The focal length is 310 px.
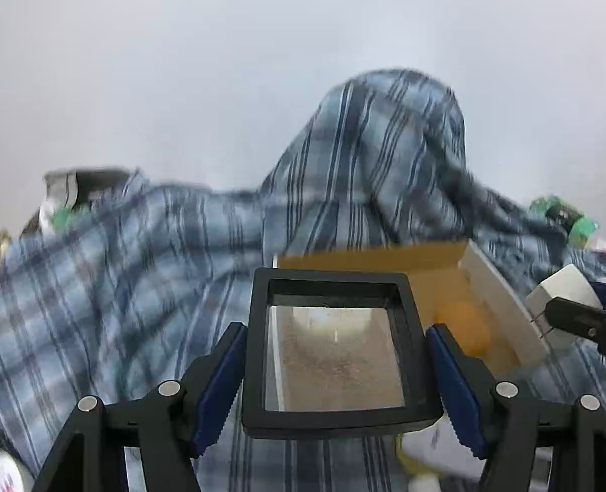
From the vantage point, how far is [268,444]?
20.7 cm

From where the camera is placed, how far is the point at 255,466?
0.630 feet

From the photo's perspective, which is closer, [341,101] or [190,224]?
[341,101]

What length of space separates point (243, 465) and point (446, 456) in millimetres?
153

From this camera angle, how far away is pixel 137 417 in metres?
0.067

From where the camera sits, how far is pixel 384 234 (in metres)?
0.361

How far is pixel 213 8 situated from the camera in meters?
0.324

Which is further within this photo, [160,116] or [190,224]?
[160,116]

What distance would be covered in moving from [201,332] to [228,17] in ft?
1.320

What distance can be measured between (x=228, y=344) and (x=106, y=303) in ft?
0.862

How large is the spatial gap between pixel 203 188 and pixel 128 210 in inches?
4.17

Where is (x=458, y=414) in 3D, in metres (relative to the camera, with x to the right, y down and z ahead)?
(0.044, 0.050, 0.072)

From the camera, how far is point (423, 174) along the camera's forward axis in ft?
1.026

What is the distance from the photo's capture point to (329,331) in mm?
119

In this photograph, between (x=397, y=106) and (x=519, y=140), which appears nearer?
(x=397, y=106)

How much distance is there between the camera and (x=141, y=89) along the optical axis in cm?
38.5

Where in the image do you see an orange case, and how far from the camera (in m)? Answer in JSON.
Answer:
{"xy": [464, 327], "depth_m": 0.267}

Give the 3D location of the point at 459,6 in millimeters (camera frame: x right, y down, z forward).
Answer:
(218, -360, 308)
